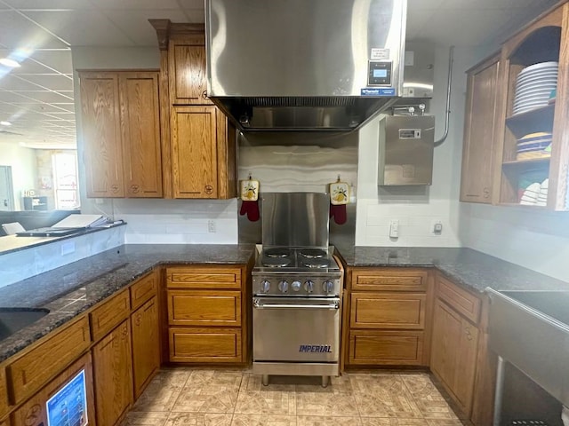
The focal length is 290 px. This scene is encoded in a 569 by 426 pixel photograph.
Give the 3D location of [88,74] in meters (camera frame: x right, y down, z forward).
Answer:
(-1.55, -1.10, 2.27)

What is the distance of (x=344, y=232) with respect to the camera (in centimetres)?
270

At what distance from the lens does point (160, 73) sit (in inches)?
88.4

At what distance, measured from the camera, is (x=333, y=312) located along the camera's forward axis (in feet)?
6.77

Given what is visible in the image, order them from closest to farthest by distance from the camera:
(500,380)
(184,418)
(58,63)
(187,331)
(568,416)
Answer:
(568,416) → (500,380) → (184,418) → (187,331) → (58,63)

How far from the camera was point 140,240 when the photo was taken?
8.97ft

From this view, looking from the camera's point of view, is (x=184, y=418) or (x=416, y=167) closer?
(x=184, y=418)

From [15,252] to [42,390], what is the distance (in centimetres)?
94

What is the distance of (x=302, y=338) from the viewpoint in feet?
6.84

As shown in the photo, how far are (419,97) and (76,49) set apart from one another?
3002mm

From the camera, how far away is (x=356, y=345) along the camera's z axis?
2.21m

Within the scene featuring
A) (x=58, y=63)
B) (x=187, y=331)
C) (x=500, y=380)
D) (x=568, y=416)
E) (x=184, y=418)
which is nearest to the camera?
(x=568, y=416)

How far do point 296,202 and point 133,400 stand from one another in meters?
1.88

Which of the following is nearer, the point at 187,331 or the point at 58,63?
the point at 187,331

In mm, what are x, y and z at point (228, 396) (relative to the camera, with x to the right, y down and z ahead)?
(-392, 1297, 2018)

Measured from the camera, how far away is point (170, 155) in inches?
90.6

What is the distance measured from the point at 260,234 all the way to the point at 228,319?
84 centimetres

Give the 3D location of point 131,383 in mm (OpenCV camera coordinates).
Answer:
(-953, 1063, 1774)

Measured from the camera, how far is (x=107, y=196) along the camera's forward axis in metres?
2.39

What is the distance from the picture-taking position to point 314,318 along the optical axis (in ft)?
6.79

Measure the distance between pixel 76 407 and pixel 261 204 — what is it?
1.85 m

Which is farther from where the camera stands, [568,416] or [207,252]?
[207,252]

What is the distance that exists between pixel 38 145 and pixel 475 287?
36.4 feet
